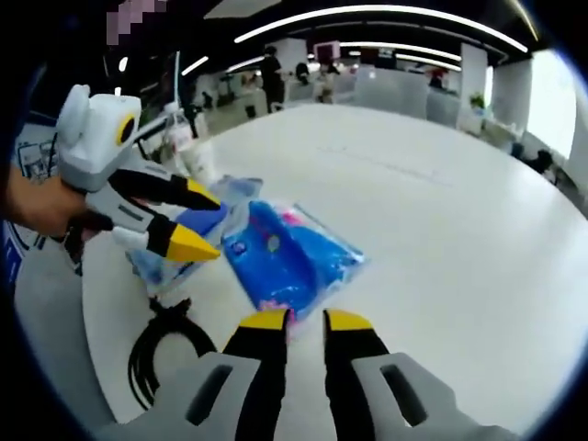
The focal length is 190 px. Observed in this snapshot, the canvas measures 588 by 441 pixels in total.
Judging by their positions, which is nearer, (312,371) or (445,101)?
(312,371)

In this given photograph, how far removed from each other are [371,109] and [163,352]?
102.8cm

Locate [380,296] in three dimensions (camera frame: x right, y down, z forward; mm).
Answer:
(69, 64, 155)

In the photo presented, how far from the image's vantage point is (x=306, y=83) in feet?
6.810

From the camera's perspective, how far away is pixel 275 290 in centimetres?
15.9

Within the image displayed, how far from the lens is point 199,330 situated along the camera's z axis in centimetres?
13.5

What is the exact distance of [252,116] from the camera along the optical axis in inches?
158.93

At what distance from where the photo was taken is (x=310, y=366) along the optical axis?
0.118m

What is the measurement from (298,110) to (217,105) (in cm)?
473.4

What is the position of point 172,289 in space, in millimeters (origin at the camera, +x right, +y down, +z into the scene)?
(-146, 74, 173)

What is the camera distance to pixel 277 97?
2431 millimetres

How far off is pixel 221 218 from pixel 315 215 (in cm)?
12.4

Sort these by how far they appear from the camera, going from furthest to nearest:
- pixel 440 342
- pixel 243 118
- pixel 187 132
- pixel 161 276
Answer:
pixel 243 118 → pixel 187 132 → pixel 161 276 → pixel 440 342

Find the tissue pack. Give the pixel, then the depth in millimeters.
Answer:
(157, 268), 186 millimeters

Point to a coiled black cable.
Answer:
(165,354)

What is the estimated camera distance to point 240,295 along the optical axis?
168 millimetres

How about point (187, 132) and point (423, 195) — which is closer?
point (423, 195)

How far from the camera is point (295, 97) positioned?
2159 mm

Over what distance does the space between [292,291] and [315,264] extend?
31 millimetres

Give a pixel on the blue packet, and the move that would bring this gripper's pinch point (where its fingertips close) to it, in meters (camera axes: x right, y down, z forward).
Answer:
[289,253], offset (-0.023, -0.029, 0.048)
